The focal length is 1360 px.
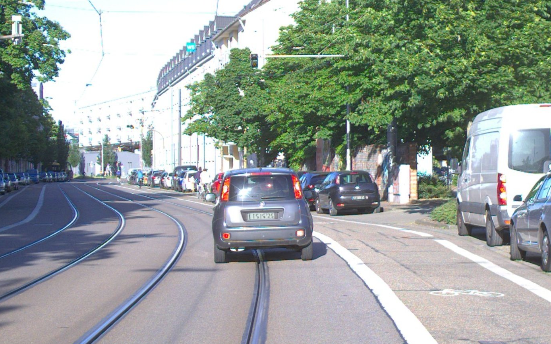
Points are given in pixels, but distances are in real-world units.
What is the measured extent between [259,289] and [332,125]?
4503 cm

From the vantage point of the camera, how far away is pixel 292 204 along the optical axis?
2107cm

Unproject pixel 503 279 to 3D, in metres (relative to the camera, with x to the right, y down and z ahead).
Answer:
(3.05, 1.42, 18.14)

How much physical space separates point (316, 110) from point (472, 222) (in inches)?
1255

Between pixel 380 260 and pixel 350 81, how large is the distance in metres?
33.6

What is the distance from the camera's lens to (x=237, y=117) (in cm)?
7267

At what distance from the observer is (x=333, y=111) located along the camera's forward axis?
6072cm

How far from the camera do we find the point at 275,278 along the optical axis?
62.1 feet

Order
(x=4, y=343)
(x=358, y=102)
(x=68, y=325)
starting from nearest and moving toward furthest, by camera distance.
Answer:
(x=4, y=343), (x=68, y=325), (x=358, y=102)

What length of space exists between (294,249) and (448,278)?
158 inches

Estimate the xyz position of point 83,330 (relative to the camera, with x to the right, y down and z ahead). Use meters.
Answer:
(-1.83, 1.50, 12.99)

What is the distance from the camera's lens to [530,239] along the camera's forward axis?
21545 millimetres

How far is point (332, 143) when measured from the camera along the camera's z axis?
67076 mm

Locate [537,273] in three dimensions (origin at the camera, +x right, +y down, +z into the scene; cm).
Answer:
(369, 142, 1906)

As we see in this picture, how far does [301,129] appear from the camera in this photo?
247ft

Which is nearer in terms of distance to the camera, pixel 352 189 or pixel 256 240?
pixel 256 240

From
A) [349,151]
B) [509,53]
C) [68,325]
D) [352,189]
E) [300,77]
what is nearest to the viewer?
[68,325]

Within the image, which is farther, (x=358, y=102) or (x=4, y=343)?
(x=358, y=102)

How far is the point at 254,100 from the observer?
7239 centimetres

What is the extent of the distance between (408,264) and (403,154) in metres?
31.1

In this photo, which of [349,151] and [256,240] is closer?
[256,240]

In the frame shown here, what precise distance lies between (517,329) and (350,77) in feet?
136

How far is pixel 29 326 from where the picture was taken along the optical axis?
43.7ft
